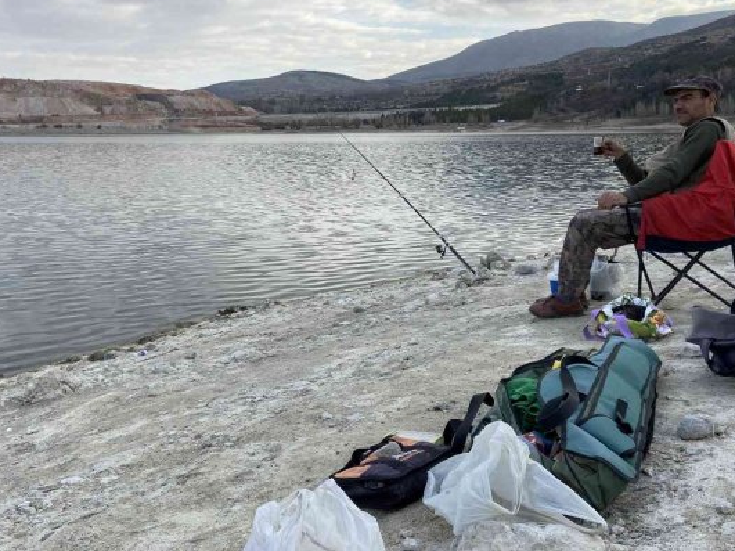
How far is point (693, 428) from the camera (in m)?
3.992
